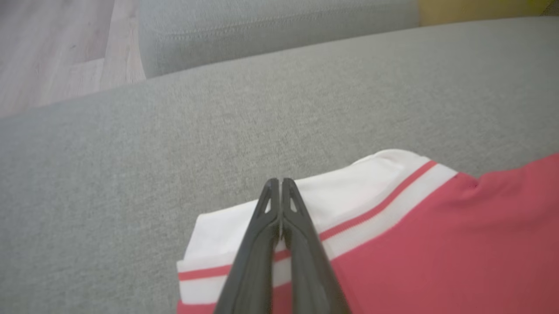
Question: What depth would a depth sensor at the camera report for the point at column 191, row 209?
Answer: 12.9 cm

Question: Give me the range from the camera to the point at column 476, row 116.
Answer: 16.7 cm

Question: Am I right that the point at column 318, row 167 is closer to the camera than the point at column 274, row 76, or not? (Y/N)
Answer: Y

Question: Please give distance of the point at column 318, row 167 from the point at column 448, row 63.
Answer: 19.0 cm

